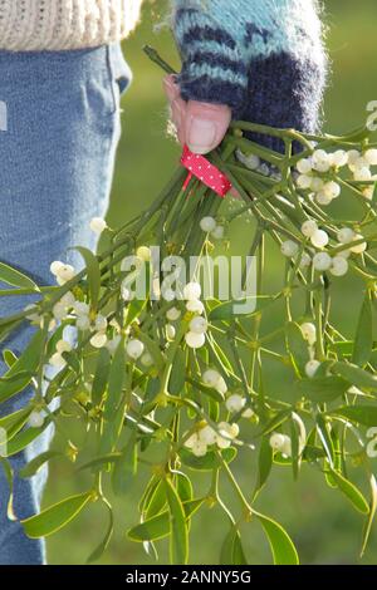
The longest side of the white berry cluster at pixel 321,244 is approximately 4.7 cm.
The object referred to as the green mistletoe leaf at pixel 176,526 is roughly 4.6 cm long.
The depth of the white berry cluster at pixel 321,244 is 105.9 cm.
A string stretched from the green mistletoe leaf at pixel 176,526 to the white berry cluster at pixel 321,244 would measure 17.6 cm.
